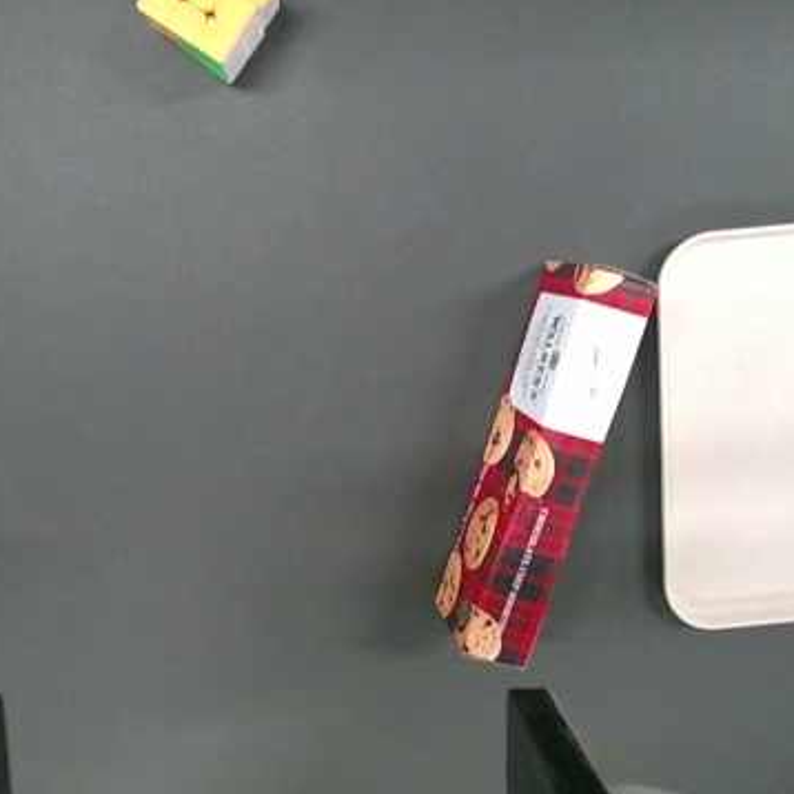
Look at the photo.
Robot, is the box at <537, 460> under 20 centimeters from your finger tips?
No.

